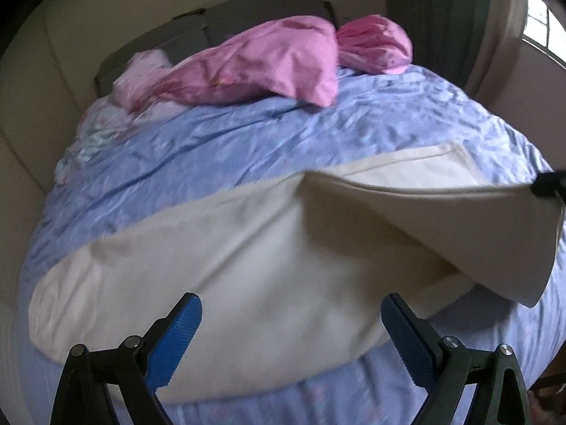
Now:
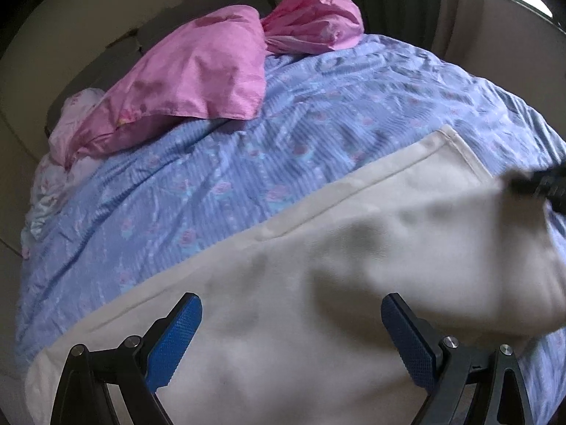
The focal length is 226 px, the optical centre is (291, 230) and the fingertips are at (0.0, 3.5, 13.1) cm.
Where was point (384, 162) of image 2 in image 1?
[414, 151]
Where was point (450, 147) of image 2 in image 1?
[456, 152]
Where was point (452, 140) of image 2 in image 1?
[458, 149]
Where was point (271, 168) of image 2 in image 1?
[343, 140]
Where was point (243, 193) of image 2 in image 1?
[323, 149]
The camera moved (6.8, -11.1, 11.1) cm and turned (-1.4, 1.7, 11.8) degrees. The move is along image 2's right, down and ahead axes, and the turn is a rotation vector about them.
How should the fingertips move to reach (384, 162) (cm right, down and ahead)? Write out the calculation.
Match in image 1: (414, 151)
Lens distortion: too large to triangulate
Estimated depth: about 22.0 cm
Right of the camera: about 10.0 cm
Down from the camera: about -7.3 cm
From the fingertips = (right, down, depth) - fingertips = (10.0, -7.3, 22.0) - (0.0, 3.5, 13.1) = (10.0, -10.8, 8.9) cm
Between the fingers? no
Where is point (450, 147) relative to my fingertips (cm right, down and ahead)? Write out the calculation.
Match in image 1: (456, 152)
Lens distortion: too large to triangulate
Estimated depth: about 21.5 cm
Right of the camera: about 19.8 cm
Down from the camera: about -10.4 cm
From the fingertips = (right, down, depth) - fingertips = (19.8, -10.4, 21.5) - (0.0, 3.5, 13.1) = (19.8, -13.9, 8.4) cm
Between the fingers? no
